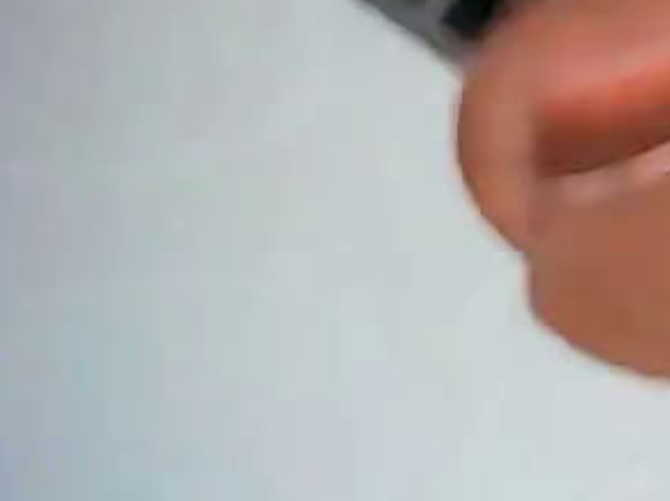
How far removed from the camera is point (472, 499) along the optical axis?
0.300 m

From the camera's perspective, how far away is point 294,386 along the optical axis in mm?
314

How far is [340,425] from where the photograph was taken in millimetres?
310

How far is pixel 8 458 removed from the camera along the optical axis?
0.319 m

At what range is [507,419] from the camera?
0.304 m

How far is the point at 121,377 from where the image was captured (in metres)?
0.320

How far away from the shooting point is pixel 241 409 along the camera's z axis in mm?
314

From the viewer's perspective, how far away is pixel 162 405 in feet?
1.041

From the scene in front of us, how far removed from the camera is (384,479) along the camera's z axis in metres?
0.305
